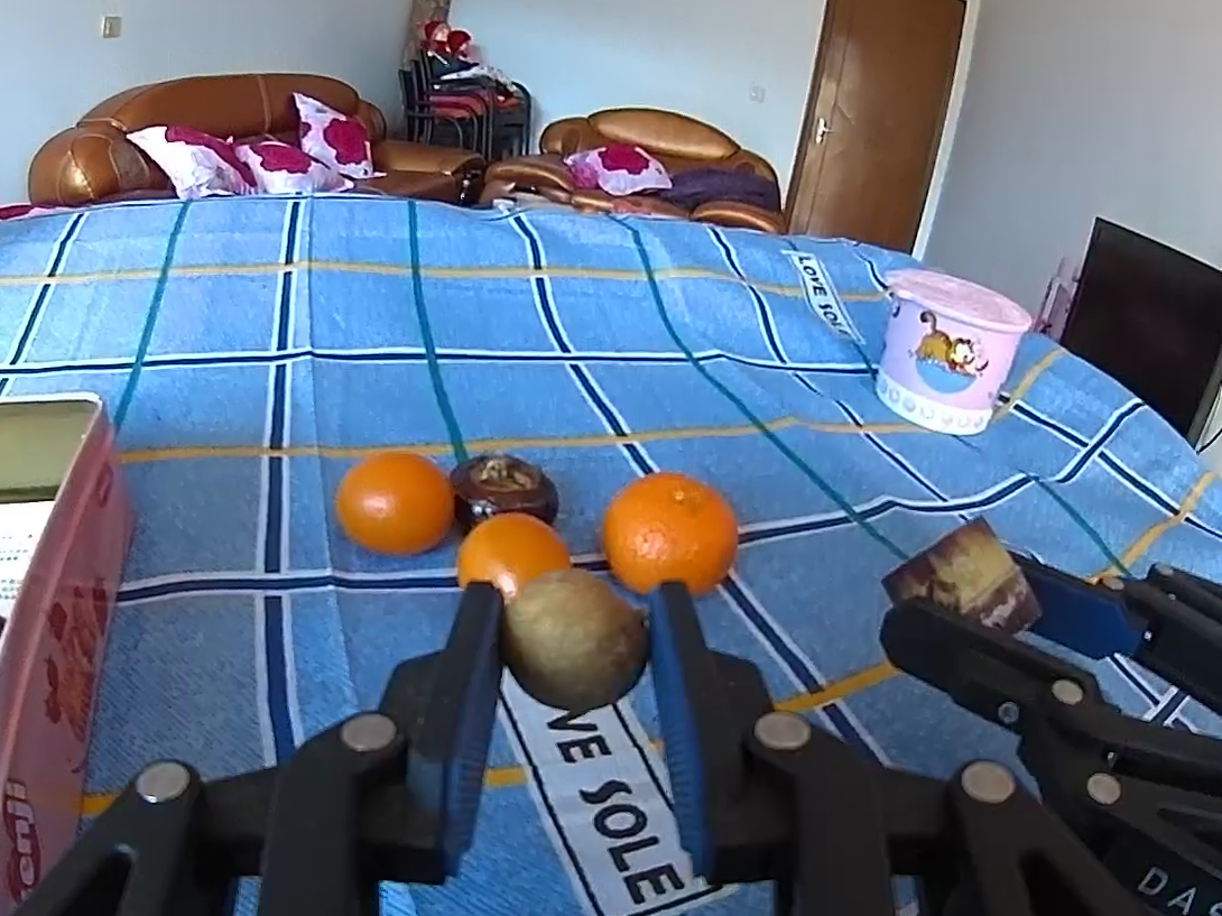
Suppose the image were accidentally flipped top-to-bottom. On which side of centre would the pink tin @ <952, 333> then be, left or right?
Answer: right
Sorting the dark brown fruit @ <491, 484> and the round brownish-green fruit @ <572, 641> by pixel row counted from the top, largest first, which ends up first in the list: the dark brown fruit @ <491, 484> or the round brownish-green fruit @ <572, 641>?
Answer: the round brownish-green fruit
In a horizontally flipped print of this photo, which half, right or left, should you tell a friend to check for the part of the blue checked cloth @ <260, 343>?
Answer: right
Would a gripper nudging the blue checked cloth @ <260, 343> straight to the image's closest side edge push it left or right?
Answer: left
